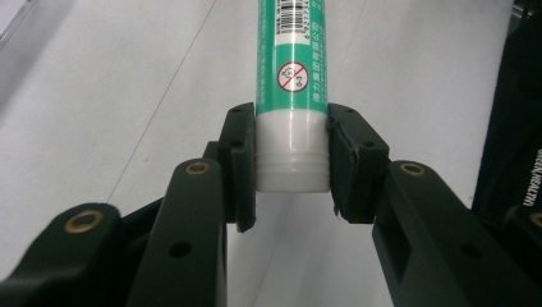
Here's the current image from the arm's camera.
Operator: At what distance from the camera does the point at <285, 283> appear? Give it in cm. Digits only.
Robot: 15.0
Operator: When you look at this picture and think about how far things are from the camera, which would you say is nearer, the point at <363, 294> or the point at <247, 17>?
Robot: point at <363, 294>
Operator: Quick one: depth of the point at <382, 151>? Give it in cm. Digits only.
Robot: 7.3
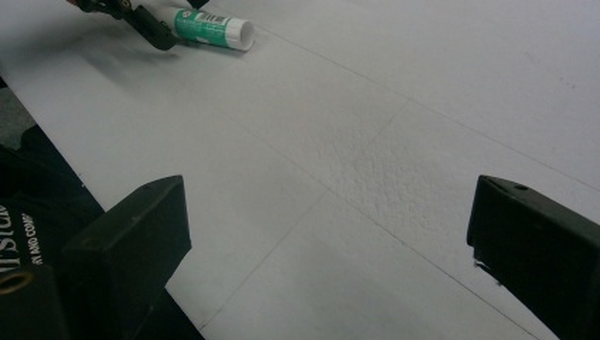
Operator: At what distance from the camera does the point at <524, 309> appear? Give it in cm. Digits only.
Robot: 15.1
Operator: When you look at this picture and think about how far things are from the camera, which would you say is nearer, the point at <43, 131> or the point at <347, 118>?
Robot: point at <347, 118>
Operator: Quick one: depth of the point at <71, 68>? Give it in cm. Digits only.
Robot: 30.0
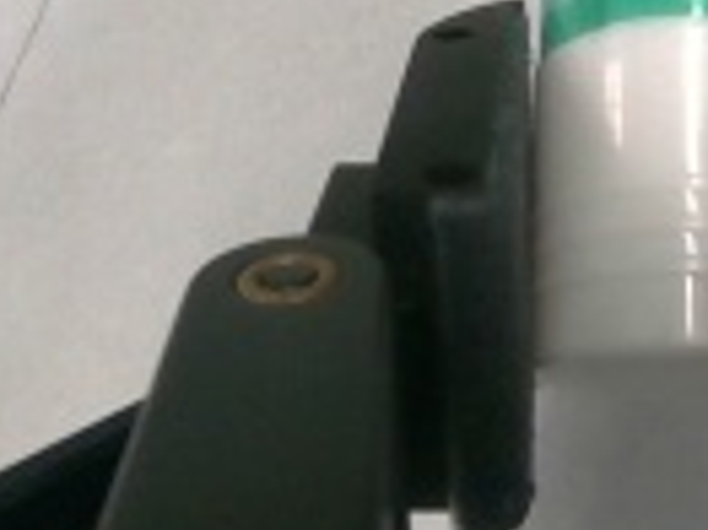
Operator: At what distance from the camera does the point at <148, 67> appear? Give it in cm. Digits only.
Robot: 18.5
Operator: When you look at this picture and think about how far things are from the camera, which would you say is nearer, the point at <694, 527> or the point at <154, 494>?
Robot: point at <154, 494>
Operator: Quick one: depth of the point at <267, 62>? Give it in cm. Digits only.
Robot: 18.4
